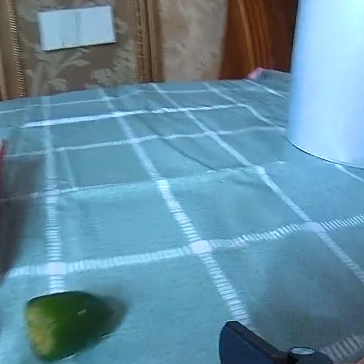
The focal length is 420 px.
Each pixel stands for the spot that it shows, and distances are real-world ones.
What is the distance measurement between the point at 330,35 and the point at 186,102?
0.267 meters

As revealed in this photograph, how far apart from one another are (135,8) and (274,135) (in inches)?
25.05

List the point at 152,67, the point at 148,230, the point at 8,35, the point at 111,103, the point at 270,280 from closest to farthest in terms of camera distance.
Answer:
1. the point at 270,280
2. the point at 148,230
3. the point at 111,103
4. the point at 8,35
5. the point at 152,67

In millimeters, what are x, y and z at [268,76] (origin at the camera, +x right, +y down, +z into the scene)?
(233, -275, 1060)

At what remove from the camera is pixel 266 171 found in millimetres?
372

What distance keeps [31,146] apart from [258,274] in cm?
29.6

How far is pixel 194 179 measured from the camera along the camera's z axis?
35.7 centimetres

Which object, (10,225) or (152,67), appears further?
(152,67)

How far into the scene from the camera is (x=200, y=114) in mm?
535

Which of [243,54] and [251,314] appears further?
[243,54]

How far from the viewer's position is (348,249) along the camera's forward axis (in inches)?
10.40

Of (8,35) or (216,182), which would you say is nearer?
(216,182)

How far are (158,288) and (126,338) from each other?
0.041 meters

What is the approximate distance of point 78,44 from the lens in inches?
35.17

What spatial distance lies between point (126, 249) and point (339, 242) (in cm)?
14.4

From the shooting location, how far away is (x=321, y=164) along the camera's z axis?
0.396 meters

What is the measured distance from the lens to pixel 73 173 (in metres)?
0.363

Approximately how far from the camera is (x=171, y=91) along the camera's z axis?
0.656m

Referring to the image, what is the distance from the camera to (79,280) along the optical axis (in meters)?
0.228

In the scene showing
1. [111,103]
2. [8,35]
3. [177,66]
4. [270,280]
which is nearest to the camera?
[270,280]

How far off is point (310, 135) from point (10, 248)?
308mm

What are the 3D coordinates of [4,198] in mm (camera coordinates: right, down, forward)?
(-144, 11, 321)

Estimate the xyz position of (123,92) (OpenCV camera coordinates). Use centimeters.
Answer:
(-8.9, -14.2, 64.5)
